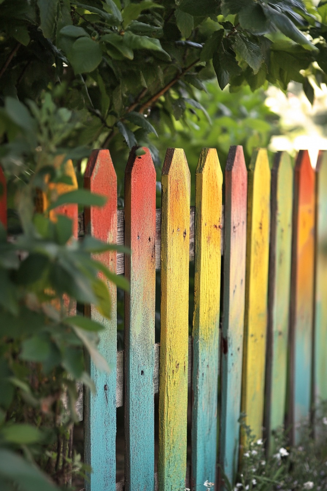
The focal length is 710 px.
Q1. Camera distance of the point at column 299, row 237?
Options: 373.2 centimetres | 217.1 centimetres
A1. 217.1 centimetres

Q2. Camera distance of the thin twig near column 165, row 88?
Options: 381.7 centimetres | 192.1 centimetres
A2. 192.1 centimetres

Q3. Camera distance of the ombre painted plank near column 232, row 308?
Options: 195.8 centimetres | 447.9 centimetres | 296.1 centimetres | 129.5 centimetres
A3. 195.8 centimetres

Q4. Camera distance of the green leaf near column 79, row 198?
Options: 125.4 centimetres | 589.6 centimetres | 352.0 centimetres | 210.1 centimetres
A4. 125.4 centimetres

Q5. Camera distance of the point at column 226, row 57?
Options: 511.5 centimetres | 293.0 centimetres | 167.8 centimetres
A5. 167.8 centimetres

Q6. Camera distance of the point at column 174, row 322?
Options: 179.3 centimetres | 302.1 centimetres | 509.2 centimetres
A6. 179.3 centimetres

